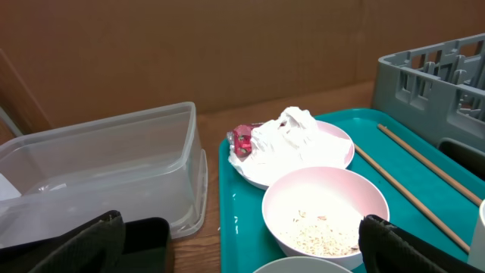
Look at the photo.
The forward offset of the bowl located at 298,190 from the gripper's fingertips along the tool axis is 16.2 centimeters.
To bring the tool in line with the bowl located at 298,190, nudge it right.
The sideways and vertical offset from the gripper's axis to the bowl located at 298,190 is 6.6 centimeters to the right and 11.1 centimeters down.
